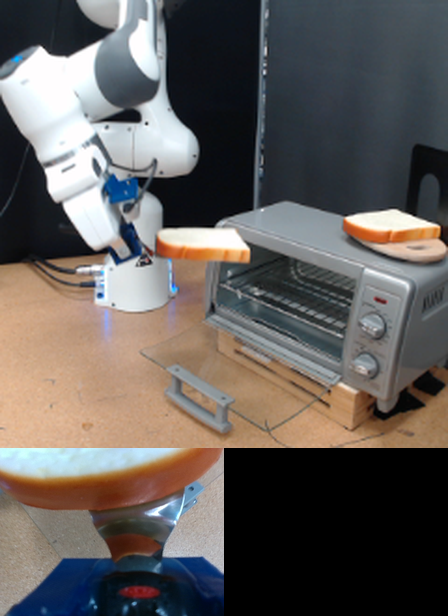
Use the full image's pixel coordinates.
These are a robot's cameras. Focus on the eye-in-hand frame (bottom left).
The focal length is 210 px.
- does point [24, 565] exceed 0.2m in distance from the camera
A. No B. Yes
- B
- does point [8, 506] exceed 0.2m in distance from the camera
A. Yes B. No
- A
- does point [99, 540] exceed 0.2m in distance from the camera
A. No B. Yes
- B
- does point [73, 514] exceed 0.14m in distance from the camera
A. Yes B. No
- A
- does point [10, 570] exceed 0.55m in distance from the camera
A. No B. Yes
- A
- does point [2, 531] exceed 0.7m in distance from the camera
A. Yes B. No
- B
